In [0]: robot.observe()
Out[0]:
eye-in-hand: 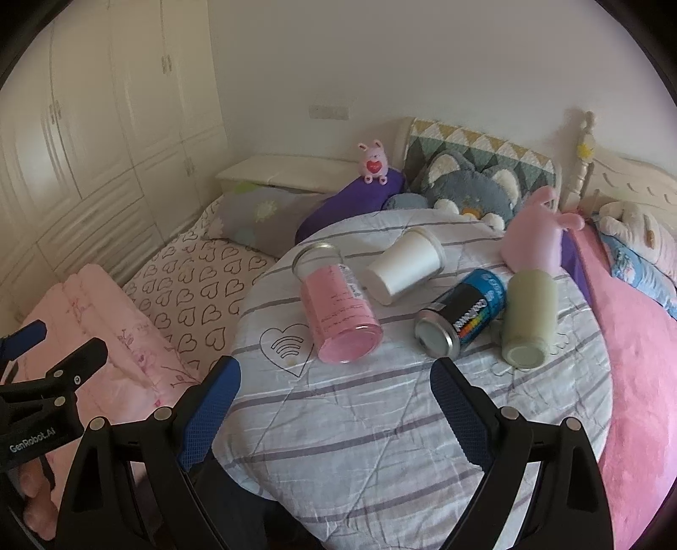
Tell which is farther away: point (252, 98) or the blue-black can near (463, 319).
point (252, 98)
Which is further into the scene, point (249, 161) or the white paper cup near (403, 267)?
point (249, 161)
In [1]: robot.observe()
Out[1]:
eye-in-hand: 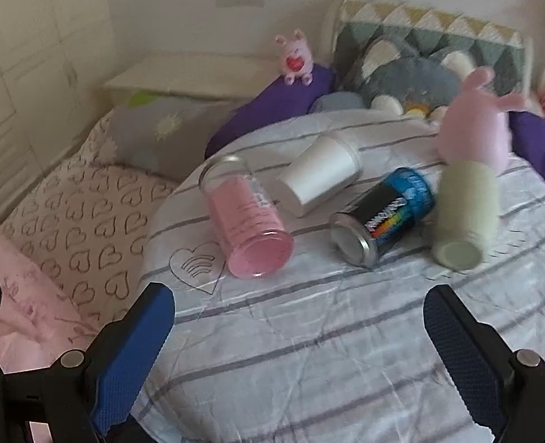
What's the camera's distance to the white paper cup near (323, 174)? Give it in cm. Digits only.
37.5
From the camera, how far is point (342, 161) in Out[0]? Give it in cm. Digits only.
135.8
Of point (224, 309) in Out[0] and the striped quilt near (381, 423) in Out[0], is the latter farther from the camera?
No.
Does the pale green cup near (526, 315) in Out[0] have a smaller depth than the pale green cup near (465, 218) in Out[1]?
Yes.
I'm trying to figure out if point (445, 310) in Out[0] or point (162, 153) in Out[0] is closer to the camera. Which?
point (445, 310) in Out[0]
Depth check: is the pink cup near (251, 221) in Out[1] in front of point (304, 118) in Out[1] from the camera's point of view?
Yes.
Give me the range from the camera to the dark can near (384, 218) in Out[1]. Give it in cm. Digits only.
31.2
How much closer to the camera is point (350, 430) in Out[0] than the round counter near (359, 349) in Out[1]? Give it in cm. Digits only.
6.1
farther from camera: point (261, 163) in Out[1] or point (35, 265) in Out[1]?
point (35, 265) in Out[1]
